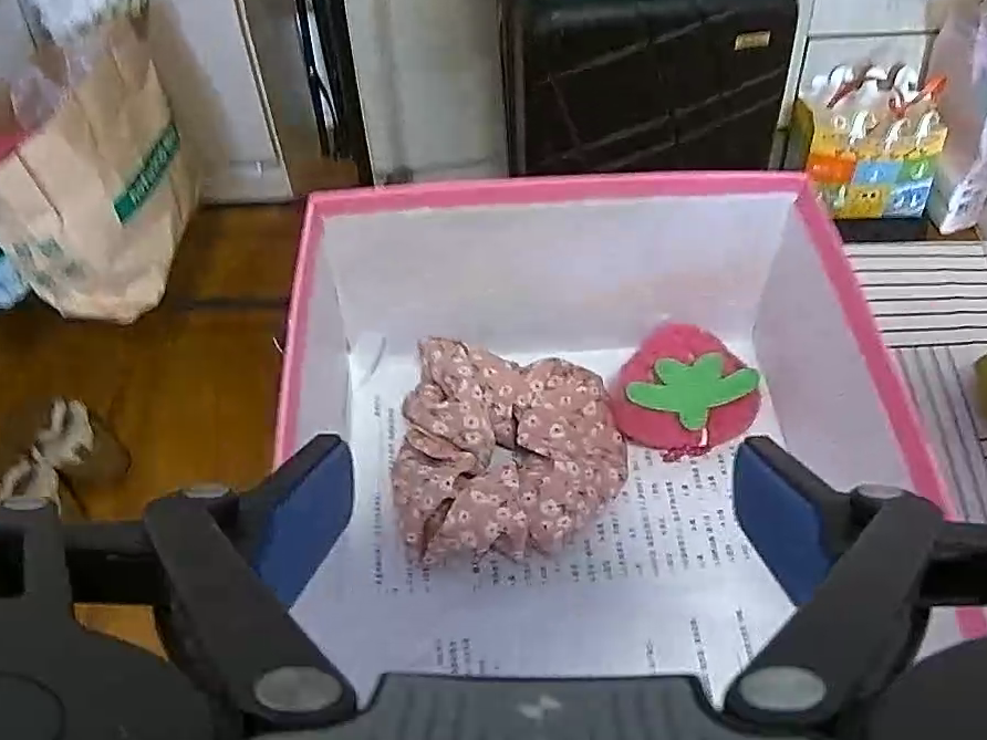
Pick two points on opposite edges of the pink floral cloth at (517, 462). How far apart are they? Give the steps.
True span ≈ 9.3 cm
Endpoints: (403, 444), (624, 480)
Span in pixels = √((624 − 403)² + (480 − 444)²) = 224 px
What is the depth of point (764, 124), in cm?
106.1
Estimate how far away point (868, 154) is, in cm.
124.6
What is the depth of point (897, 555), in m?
0.080
